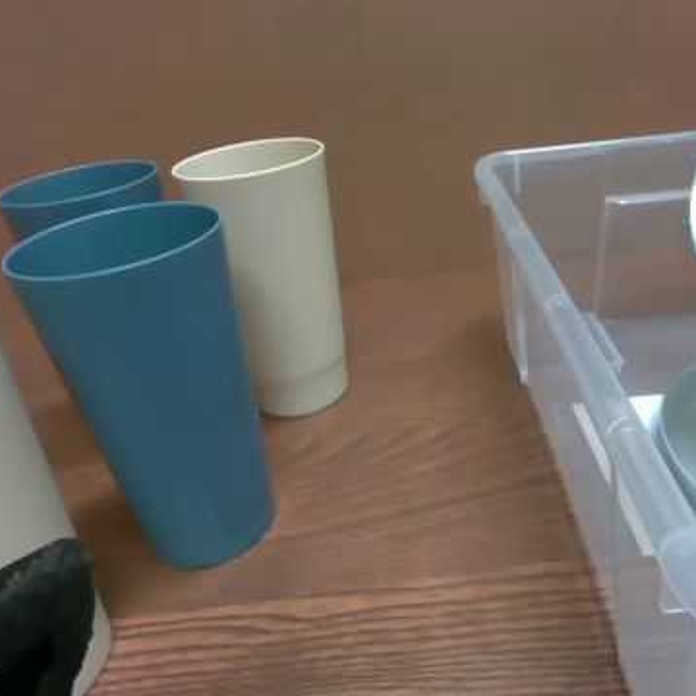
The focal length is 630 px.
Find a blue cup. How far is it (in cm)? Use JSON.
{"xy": [118, 277], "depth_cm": 23.1}
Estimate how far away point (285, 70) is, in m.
0.525
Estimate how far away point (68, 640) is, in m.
0.088
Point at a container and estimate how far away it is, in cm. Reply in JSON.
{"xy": [621, 312], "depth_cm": 47.5}
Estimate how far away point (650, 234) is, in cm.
44.4
